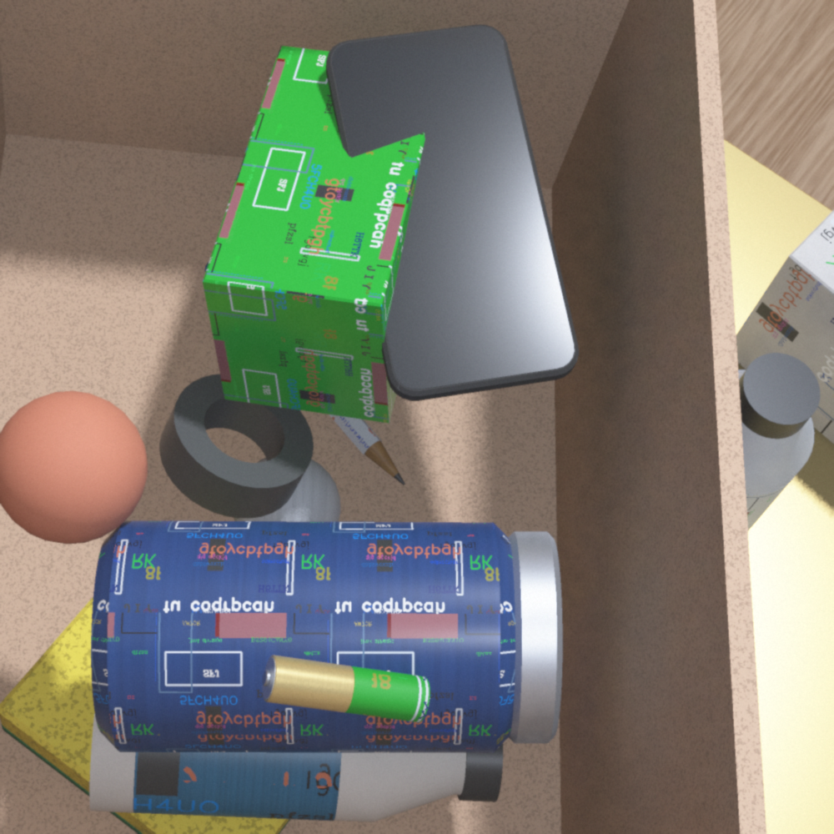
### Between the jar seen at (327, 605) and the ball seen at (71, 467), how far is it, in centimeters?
9.1 centimeters

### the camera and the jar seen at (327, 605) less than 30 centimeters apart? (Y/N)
N

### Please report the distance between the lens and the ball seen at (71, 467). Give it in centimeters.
58.9 centimeters

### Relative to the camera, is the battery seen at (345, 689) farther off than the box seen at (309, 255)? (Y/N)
N

